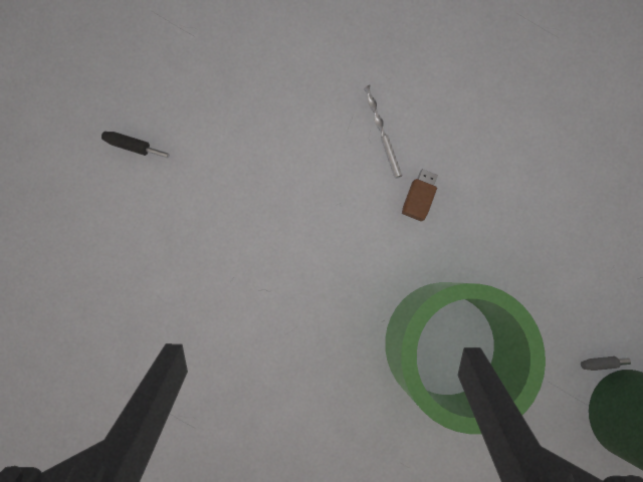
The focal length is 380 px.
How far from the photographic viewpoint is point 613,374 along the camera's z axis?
11.76 inches

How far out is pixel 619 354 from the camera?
0.30 meters

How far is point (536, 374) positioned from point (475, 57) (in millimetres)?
251

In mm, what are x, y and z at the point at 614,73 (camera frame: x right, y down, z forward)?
(249, -142, 325)

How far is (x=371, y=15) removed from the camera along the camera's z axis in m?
0.32

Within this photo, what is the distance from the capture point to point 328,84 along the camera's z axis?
311 mm

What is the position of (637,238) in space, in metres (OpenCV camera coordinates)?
(0.259, -0.002, 0.313)

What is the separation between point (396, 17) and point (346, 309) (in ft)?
0.81

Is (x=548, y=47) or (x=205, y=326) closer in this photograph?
(x=205, y=326)

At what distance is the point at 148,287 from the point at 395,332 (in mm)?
187

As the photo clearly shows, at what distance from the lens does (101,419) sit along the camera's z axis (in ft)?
0.91

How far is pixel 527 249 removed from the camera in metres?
0.31

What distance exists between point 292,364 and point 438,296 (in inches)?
4.72

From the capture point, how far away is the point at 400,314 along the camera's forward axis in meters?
0.28

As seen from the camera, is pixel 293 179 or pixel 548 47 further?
pixel 548 47

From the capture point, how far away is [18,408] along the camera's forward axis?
0.28 m
